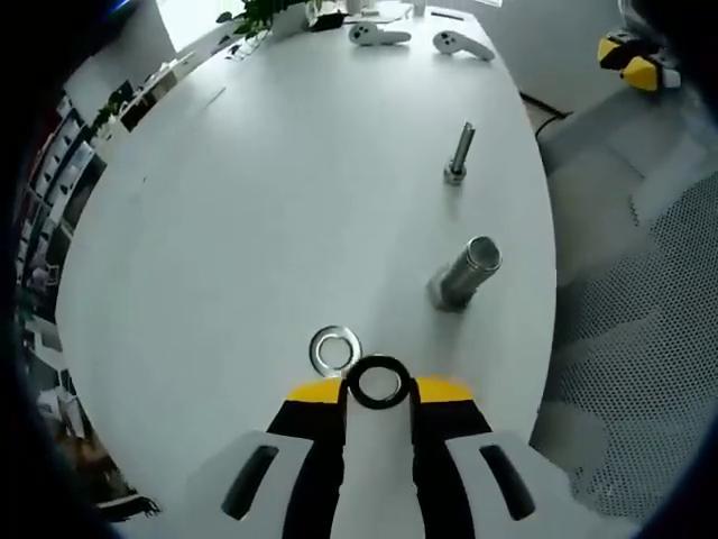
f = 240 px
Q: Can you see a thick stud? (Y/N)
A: Y
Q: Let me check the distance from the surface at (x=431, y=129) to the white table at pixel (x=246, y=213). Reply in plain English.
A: roughly 0.214 metres
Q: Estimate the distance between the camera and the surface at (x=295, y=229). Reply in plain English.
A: Depth: 0.191 metres.
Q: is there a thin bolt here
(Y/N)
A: Y
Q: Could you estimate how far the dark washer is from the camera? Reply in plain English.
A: About 0.152 metres.
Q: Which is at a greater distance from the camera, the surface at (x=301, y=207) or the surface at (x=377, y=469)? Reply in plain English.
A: The more distant is the surface at (x=301, y=207).
